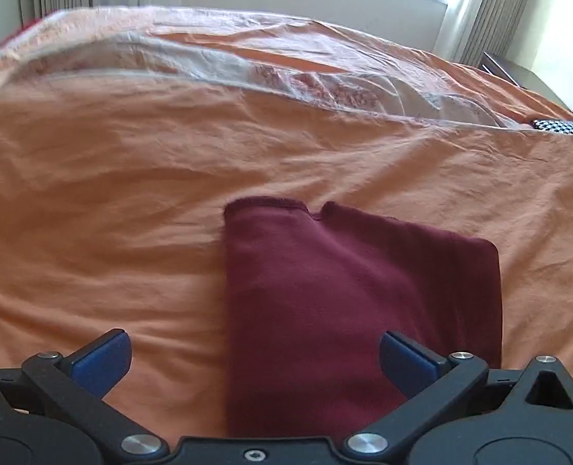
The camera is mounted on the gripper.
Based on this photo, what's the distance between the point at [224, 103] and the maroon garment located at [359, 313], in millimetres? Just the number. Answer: 287
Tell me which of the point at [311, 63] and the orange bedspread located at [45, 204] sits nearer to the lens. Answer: orange bedspread located at [45, 204]
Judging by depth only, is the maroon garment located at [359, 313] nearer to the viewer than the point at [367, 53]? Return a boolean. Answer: True
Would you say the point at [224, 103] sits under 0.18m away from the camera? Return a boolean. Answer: False
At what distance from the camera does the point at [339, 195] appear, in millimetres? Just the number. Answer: 408
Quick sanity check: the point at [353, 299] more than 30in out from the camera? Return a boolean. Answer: False
